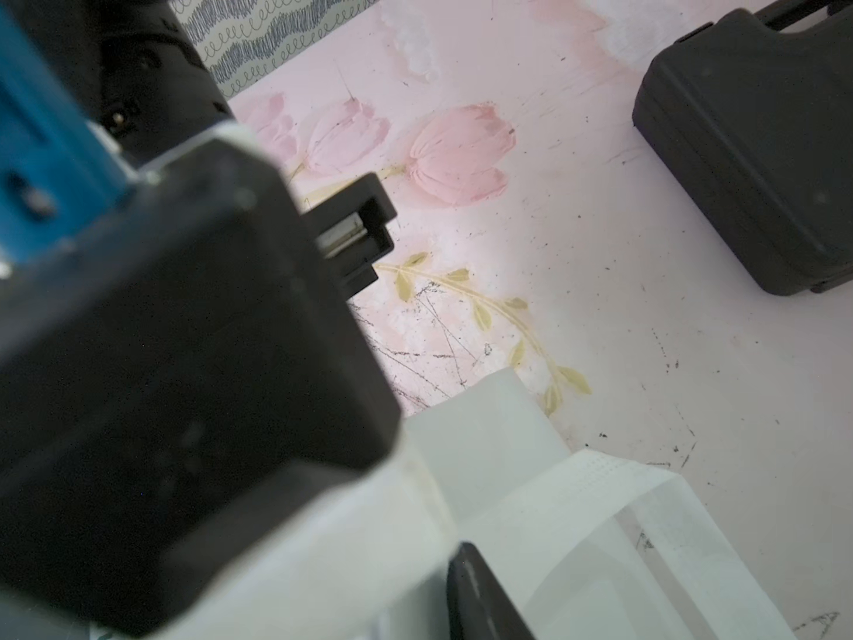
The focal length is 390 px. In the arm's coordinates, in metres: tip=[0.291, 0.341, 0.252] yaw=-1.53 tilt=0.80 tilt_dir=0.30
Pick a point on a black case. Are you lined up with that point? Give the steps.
Black case: pixel (794, 125)
Spot straight below the gripper: (453, 503)
Gap right in the image ~ 0.232 m
Gap up in the image ~ 0.223 m
Image right, in the arm's axes = (cos(yaw), sin(yaw)) = (cos(-1.53), sin(-1.53)) = (0.041, -0.999)
Image up, in the arm's axes = (-sin(yaw), cos(yaw)) = (0.999, 0.041)
Move = gap right * image right + gap up * image up = 0.232 * (0.041, -0.999) + 0.223 * (0.999, 0.041) = (0.232, -0.223) m
Target = tip + move = (0.291, 0.341) + (0.232, -0.223) = (0.523, 0.118) m
Length of the move = sqrt(0.232**2 + (-0.223)**2) = 0.322 m
Lined up (within 0.02 m)? 0.322 >= 0.02, so no
